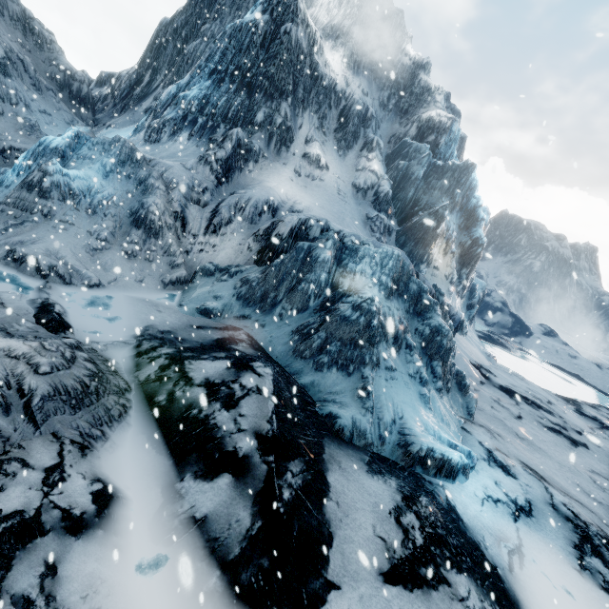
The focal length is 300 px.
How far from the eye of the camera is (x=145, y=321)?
9875mm

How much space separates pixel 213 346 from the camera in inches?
363

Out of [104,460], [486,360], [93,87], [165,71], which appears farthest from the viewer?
[93,87]

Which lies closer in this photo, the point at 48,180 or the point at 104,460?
the point at 104,460

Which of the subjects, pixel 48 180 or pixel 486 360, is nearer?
pixel 48 180

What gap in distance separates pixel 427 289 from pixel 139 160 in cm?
1401

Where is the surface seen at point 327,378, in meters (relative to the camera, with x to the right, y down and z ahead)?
(0.76, 2.42, 9.98)

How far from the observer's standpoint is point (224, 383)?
7.26 m

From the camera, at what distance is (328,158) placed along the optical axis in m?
24.4

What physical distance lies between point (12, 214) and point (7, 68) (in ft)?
59.6

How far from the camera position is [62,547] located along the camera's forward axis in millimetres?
4059

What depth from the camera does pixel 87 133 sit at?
1349cm

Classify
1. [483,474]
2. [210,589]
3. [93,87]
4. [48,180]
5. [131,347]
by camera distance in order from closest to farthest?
[210,589], [131,347], [483,474], [48,180], [93,87]

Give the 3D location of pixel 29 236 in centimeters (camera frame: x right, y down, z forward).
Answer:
(-932, -231, 1034)

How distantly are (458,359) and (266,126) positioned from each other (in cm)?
2021

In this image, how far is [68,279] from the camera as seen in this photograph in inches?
388

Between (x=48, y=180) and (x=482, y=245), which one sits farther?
(x=482, y=245)

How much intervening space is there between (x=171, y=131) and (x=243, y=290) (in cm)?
1494

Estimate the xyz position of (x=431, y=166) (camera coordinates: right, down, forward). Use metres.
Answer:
(11.39, -12.33, 27.31)

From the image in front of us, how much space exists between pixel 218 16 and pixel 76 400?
3780 cm

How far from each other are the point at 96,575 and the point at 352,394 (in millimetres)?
7083

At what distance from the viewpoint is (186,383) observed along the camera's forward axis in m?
7.20

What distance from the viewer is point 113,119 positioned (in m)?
29.6
